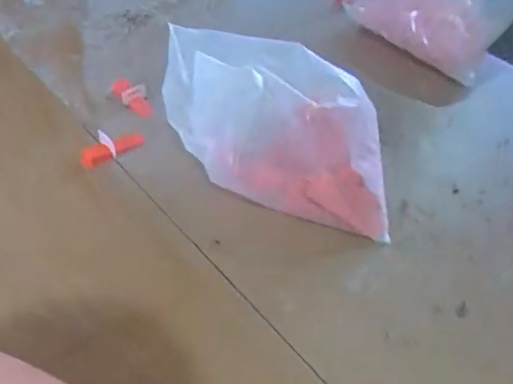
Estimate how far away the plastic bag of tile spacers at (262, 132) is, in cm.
55.6
